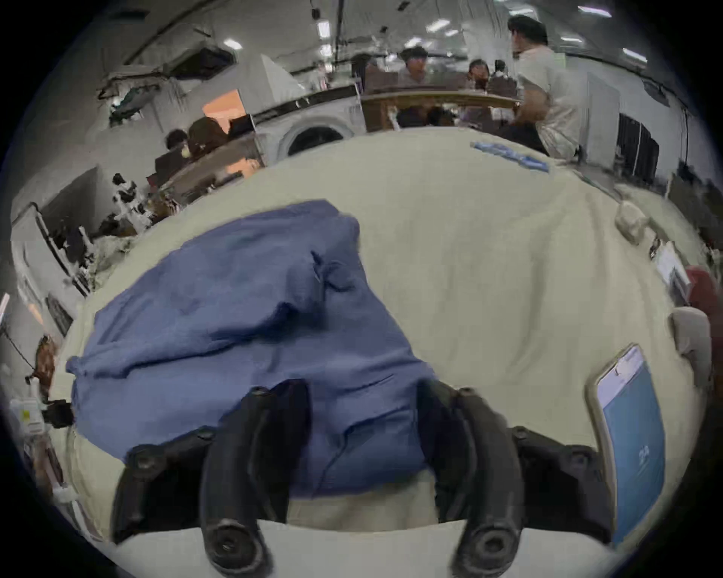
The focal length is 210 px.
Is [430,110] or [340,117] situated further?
[430,110]

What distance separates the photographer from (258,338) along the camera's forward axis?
0.377ft

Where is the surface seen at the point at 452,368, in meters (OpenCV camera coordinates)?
(0.044, 0.039, 0.094)

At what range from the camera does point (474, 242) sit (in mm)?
147

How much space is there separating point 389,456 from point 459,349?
6.1 centimetres

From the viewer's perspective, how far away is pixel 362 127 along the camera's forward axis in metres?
0.954

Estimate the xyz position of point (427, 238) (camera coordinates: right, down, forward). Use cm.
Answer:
(5.2, -4.0, 16.0)

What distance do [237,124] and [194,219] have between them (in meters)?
0.977

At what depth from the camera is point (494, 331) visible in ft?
0.328

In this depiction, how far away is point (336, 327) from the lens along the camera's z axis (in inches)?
4.61

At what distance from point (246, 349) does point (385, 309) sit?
87mm

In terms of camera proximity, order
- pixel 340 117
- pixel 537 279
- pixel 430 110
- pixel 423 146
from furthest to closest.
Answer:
pixel 430 110 > pixel 340 117 > pixel 423 146 > pixel 537 279

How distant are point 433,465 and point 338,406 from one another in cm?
4.9

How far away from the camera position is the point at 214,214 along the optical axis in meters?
0.371

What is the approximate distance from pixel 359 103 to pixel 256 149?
673 millimetres

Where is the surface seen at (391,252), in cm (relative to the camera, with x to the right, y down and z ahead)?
(2.2, -2.8, 15.8)

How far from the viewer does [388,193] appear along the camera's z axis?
227 mm

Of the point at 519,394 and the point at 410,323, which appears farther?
the point at 410,323

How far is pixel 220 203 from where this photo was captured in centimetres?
42.5

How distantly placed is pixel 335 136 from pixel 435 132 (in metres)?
0.734

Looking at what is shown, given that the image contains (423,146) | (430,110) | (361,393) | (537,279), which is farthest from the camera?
(430,110)

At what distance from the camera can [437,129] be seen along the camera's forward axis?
530 millimetres

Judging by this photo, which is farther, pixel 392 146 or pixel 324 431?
pixel 392 146
